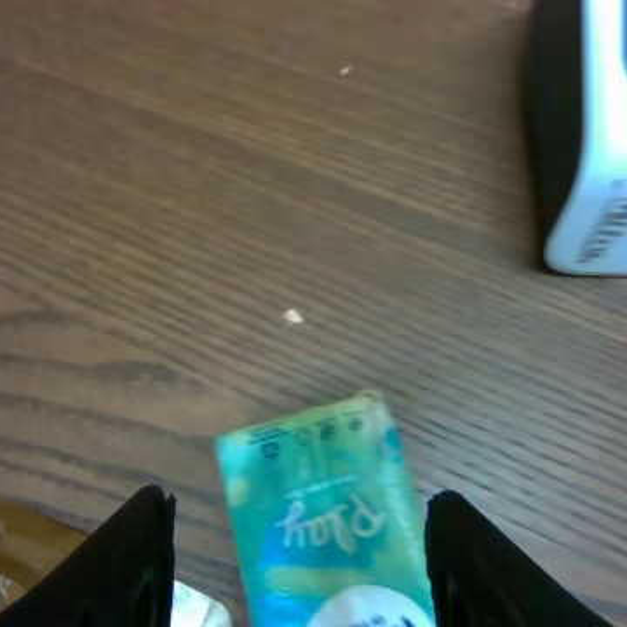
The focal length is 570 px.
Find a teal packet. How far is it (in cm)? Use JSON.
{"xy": [323, 505], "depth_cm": 15.1}
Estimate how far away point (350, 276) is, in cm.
20.4
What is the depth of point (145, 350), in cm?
19.8
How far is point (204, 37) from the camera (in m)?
0.25
